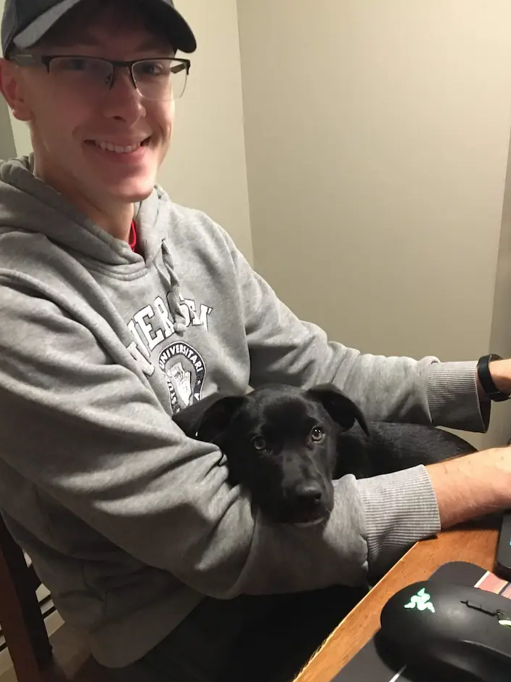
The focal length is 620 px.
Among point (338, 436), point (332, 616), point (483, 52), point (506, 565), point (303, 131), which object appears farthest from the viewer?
point (303, 131)

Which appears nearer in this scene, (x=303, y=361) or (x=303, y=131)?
(x=303, y=361)

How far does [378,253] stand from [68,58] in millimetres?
1211

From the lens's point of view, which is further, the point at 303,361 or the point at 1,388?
the point at 303,361

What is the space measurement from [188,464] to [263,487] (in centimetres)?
16

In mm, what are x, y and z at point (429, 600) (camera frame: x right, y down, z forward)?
(152, 226, 546)

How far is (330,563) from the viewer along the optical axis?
0.73 meters

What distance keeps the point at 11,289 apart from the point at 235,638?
0.56m

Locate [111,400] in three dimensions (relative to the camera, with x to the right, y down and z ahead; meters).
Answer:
(-0.17, 0.07, 0.75)

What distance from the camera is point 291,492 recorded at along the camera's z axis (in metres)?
0.82

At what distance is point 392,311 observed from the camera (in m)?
1.88

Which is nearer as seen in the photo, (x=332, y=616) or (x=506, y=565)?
(x=506, y=565)

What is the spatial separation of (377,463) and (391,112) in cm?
101

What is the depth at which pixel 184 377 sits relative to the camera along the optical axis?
3.21ft

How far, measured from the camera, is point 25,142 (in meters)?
1.44

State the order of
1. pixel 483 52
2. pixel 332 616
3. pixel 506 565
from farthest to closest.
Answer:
pixel 483 52 > pixel 332 616 > pixel 506 565

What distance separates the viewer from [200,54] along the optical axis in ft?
5.56

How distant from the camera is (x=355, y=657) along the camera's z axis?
549mm

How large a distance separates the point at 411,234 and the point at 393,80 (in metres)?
0.42

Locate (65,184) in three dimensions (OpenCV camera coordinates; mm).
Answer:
(-272, -225, 889)

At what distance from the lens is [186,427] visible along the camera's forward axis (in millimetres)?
898

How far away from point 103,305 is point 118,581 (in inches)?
14.9

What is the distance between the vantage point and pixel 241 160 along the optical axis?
195cm
